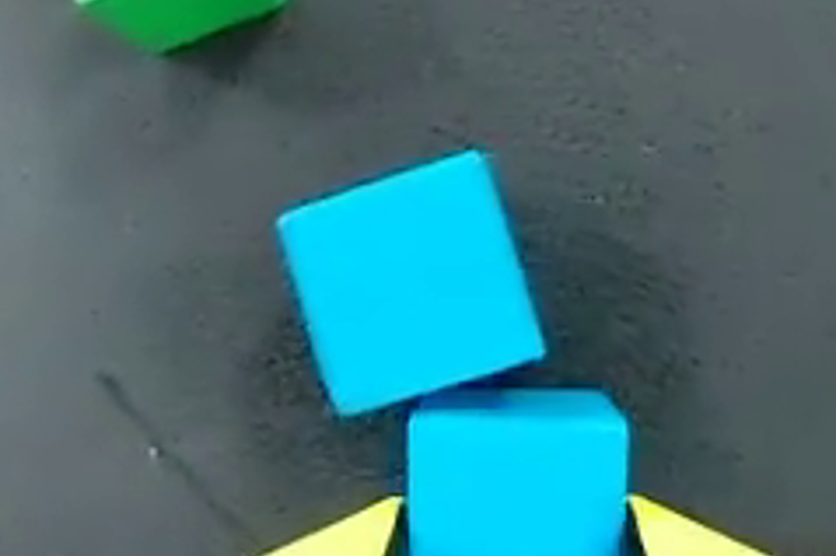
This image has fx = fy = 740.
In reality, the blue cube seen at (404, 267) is 0.03 m wide.
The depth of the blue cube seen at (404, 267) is 0.10 m.
